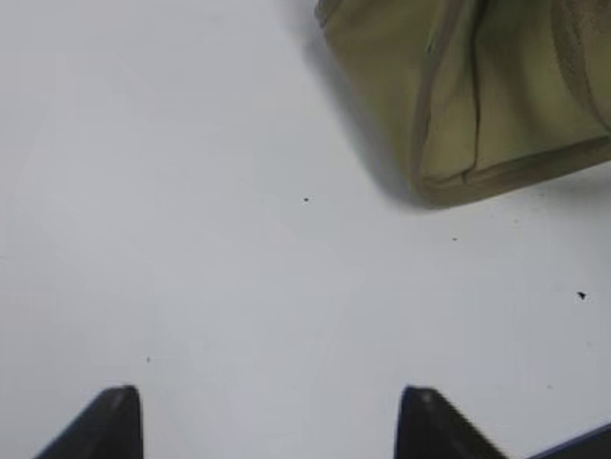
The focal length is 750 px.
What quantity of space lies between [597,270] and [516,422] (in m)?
0.098

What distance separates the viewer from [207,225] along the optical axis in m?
0.404

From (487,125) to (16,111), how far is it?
269 millimetres

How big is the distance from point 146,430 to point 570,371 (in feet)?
0.657

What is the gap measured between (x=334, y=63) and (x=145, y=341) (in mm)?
215

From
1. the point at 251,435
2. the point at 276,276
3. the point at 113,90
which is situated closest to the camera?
the point at 251,435

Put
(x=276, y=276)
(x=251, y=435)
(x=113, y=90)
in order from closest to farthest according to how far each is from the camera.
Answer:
(x=251, y=435)
(x=276, y=276)
(x=113, y=90)

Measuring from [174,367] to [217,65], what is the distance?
0.202 m

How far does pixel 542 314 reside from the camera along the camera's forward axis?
0.384 metres

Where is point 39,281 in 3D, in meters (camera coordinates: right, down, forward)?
(-0.137, 0.027, 0.381)

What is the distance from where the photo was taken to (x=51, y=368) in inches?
13.97

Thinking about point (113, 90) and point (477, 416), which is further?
point (113, 90)

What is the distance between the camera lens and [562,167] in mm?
427

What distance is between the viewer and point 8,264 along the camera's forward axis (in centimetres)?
38.5

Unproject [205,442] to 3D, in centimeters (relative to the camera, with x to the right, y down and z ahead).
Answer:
(-4.5, 9.7, 33.9)

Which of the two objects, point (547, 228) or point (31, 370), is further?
point (547, 228)

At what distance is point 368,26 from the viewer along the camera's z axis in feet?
1.420

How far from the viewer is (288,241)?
1.318 ft

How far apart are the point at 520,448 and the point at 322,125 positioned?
0.207 metres

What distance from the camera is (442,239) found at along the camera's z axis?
40.6 cm

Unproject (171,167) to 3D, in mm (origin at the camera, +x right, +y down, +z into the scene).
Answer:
(-76, -35, 425)

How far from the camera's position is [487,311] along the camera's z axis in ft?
1.259
